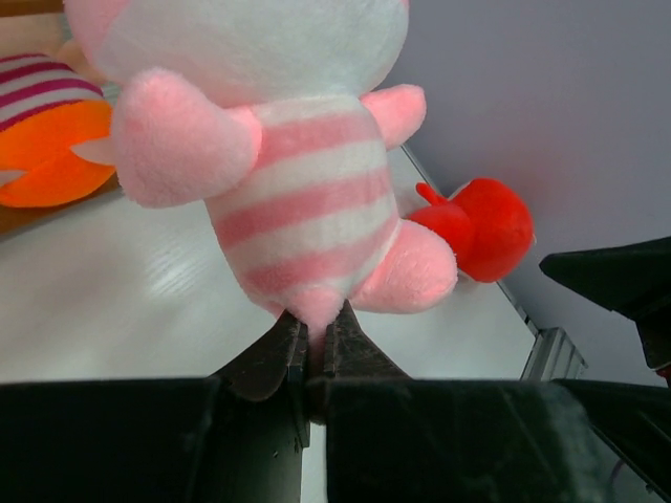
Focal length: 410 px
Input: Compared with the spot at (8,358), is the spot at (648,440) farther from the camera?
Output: no
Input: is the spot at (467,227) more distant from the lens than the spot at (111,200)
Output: yes
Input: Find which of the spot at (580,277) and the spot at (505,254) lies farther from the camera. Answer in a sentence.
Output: The spot at (505,254) lies farther out.
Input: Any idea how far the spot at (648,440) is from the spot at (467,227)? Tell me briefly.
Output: Roughly 29.5 centimetres.
